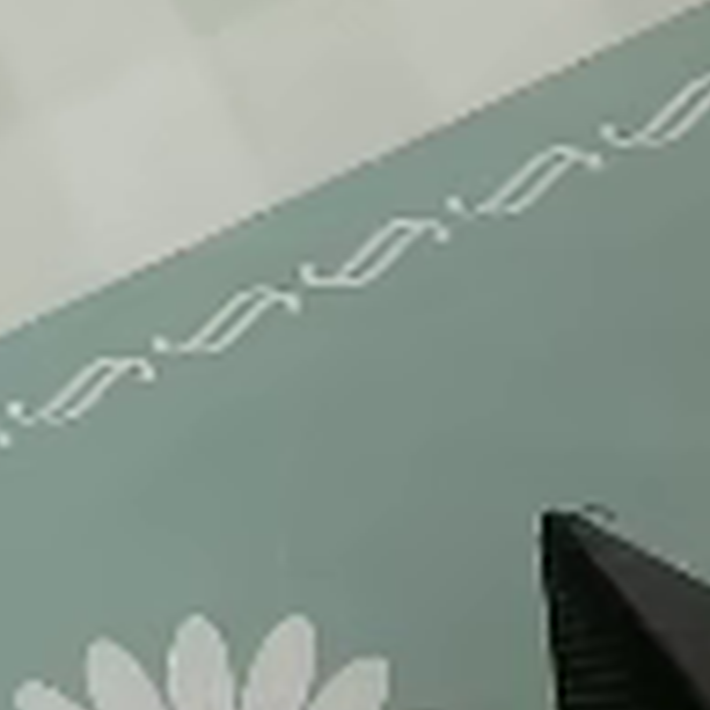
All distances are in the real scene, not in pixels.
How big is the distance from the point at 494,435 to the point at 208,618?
0.243 feet

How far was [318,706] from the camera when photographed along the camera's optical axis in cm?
39.2

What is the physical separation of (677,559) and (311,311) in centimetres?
9.7

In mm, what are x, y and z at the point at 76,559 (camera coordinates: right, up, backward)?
(-61, -45, -383)

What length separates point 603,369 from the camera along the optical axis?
38.0 centimetres

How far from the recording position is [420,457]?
382 millimetres

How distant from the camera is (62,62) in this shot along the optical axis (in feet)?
1.189

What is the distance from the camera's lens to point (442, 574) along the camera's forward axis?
0.387m

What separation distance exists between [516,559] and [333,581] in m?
0.040

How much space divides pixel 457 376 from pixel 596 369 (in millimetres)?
30

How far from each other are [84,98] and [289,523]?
0.333ft

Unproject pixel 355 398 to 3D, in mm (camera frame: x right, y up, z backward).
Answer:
(0, -9, -379)

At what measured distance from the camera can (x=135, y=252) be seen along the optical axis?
14.60 inches

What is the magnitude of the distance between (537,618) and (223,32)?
0.473 ft

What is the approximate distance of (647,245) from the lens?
37.6 centimetres

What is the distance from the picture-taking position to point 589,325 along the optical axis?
1.241 ft

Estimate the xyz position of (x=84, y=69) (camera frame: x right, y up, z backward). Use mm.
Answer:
(-56, 60, -363)

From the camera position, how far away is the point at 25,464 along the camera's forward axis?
379 mm
